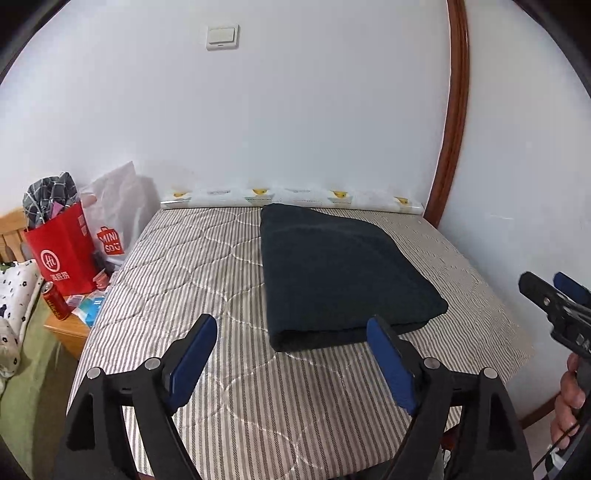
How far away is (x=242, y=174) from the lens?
0.64 meters

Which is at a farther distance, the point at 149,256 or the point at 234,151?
the point at 234,151

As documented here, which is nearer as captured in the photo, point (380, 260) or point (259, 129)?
point (380, 260)

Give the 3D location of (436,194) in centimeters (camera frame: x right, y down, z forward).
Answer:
(57.7, -24.9, 75.2)

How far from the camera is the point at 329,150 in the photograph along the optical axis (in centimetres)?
63.3

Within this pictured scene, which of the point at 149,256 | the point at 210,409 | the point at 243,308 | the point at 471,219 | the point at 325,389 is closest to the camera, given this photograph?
the point at 210,409

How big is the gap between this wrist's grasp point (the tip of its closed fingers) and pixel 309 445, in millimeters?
186

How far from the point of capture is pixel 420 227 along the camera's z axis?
68.1cm

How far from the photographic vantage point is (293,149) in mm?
616

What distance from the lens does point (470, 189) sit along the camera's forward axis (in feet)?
2.01

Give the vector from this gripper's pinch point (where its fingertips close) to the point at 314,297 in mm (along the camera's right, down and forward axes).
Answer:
(30, 20, 172)

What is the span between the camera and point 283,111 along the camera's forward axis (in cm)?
54.1

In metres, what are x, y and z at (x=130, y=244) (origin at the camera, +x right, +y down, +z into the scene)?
(-0.489, -0.038, 0.565)

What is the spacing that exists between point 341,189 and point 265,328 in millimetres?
548

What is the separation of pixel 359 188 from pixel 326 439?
0.72 m

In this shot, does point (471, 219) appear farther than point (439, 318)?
Yes

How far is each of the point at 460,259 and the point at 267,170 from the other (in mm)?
644

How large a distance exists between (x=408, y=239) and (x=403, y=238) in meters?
0.02

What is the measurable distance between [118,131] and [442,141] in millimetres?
1122

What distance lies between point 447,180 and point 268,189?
2.273 feet

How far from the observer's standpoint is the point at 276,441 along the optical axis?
0.626 feet

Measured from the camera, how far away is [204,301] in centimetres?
36.1

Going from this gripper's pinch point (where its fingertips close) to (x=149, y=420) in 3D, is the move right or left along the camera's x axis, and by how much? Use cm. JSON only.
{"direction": "left", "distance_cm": 4.4}

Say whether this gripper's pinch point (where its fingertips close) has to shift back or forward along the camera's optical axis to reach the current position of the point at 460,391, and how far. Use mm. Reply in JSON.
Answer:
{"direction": "back", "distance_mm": 75}

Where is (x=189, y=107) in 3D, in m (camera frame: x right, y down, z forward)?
(-0.283, -0.415, 0.482)

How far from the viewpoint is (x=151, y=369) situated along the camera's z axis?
0.07 meters

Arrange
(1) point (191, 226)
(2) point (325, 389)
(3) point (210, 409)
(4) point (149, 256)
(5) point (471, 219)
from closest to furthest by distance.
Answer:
(3) point (210, 409), (2) point (325, 389), (4) point (149, 256), (1) point (191, 226), (5) point (471, 219)
